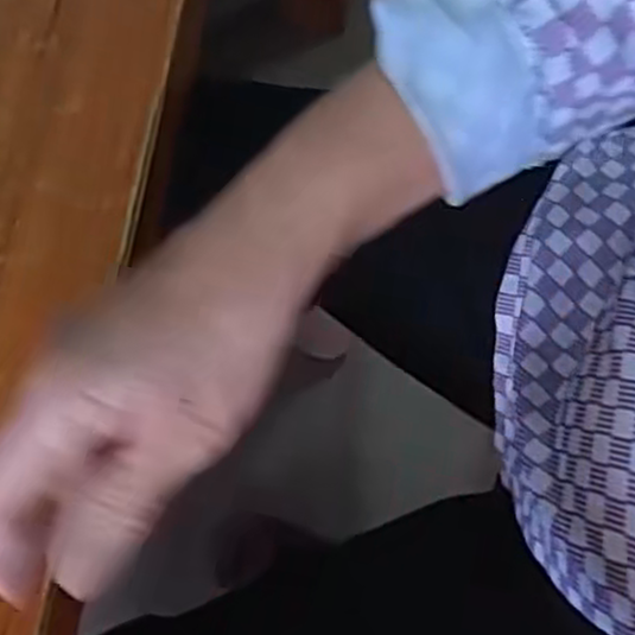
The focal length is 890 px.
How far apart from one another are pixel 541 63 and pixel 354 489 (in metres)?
0.755

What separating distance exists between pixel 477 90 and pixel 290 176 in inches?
2.57

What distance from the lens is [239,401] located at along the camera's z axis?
0.911ft

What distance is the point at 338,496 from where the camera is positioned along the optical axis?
0.978 metres

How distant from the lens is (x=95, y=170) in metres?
0.397

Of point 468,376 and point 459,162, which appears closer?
point 459,162

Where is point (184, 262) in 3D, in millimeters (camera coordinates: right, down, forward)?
(-39, -17, 266)

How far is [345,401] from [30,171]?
627 millimetres

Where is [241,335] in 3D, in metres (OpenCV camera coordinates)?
(-0.022, 0.005, 0.270)

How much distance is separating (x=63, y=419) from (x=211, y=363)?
0.047 meters

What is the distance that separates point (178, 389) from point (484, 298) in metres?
0.293

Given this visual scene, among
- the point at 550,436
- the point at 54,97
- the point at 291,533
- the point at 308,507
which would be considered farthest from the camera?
the point at 308,507

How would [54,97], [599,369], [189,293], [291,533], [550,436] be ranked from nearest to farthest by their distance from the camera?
[189,293] → [599,369] → [550,436] → [54,97] → [291,533]

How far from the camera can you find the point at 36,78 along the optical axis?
42.5 cm

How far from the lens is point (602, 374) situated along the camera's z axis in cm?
34.1

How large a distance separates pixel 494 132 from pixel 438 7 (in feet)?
0.144

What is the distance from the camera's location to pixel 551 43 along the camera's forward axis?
0.889 feet

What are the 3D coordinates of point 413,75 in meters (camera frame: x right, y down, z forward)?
(0.030, -0.075, 0.267)

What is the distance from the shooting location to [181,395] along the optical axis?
270 mm

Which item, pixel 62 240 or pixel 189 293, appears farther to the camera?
pixel 62 240

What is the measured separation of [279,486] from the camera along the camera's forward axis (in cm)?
97.6

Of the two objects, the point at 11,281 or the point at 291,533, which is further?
the point at 291,533

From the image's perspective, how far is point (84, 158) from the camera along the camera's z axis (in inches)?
15.76
